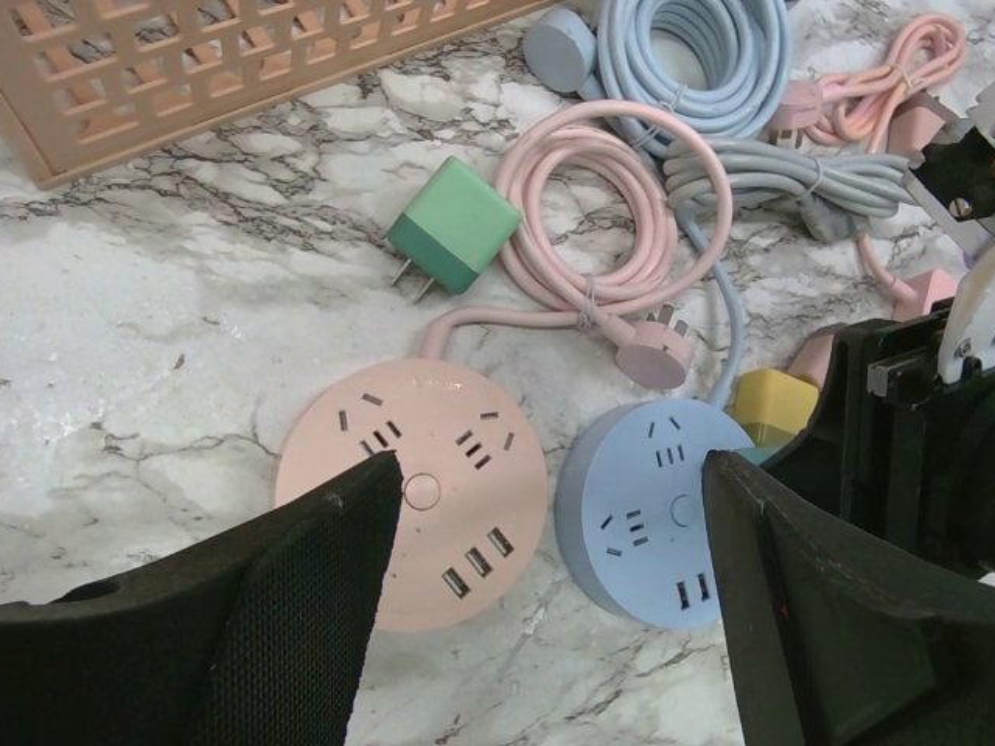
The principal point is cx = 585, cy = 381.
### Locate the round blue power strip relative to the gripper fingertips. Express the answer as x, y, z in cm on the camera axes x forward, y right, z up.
(15.5, 2.8, -4.5)

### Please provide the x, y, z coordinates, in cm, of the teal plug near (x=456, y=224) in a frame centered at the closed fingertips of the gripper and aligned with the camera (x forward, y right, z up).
(13.3, -4.7, 8.4)

